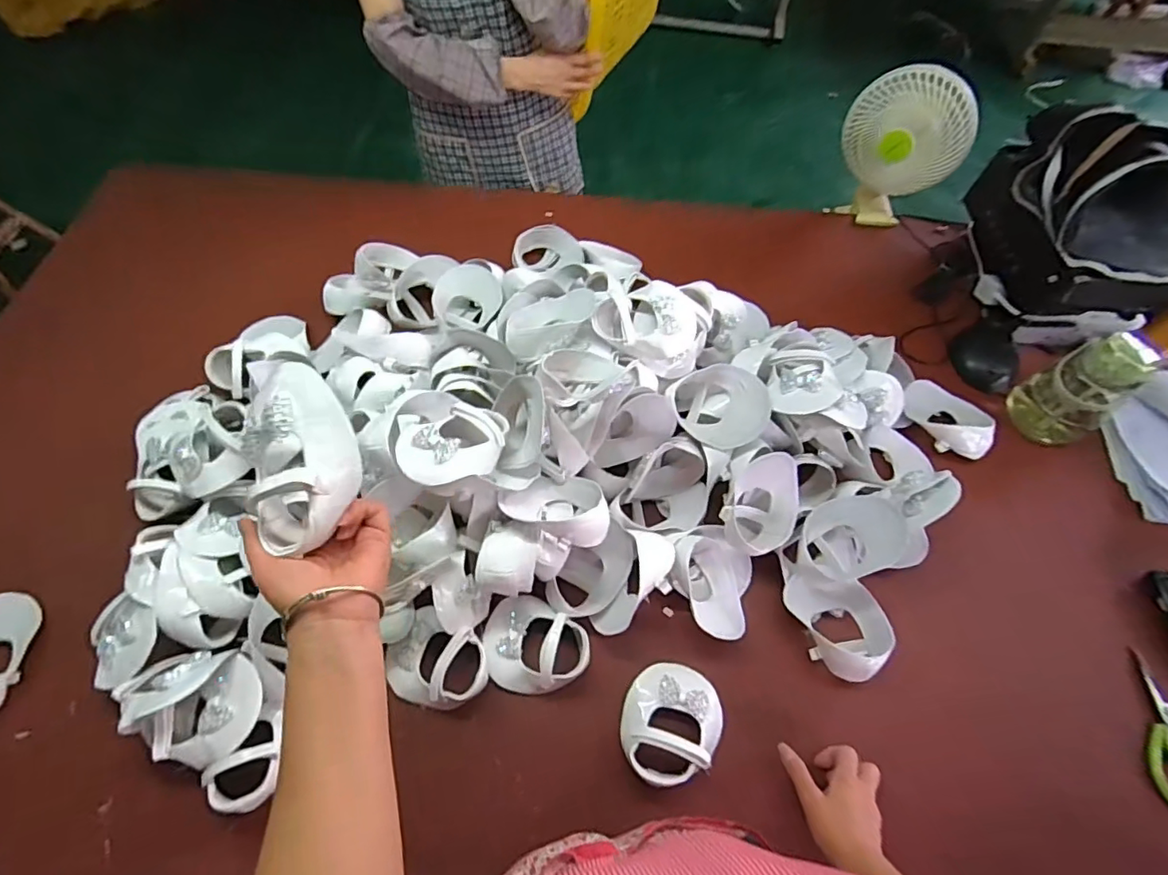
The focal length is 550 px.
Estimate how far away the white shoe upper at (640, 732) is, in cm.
67.6
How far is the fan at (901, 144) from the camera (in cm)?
103.6
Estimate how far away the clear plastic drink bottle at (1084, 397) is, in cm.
87.1
